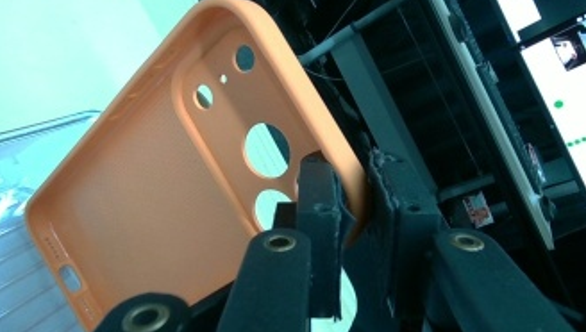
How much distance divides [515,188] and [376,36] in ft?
3.129

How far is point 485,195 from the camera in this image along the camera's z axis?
1.669 m

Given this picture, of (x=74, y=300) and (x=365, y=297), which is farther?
(x=365, y=297)

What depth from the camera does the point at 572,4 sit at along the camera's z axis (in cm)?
114.3

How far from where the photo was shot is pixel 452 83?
2.848 ft

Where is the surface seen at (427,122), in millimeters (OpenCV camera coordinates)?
(612, -198, 1718)

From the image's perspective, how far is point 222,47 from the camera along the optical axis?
0.100 metres

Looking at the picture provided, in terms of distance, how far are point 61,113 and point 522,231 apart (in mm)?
1001

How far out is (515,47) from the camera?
1.245 m

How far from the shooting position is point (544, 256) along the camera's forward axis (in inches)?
35.99

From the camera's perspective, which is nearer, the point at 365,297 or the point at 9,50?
the point at 9,50

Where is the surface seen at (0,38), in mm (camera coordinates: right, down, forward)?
(-151, -66, 209)

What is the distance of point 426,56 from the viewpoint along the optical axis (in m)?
1.572

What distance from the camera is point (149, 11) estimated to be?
1.058 ft

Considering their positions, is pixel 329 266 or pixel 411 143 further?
pixel 411 143

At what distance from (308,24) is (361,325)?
5.034 feet

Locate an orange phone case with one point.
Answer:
[163,188]

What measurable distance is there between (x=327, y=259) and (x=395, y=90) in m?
1.740
